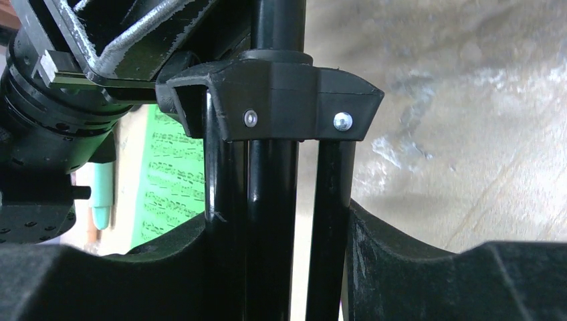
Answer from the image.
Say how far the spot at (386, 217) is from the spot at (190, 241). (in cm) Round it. Estimated: 13 cm.
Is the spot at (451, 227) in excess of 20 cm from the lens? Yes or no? No
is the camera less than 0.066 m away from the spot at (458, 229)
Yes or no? No
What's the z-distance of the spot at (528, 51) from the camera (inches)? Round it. 5 in or so.
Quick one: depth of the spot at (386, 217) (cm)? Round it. Its depth is about 18 cm.
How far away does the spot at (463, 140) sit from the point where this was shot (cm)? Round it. Depth: 15 cm.
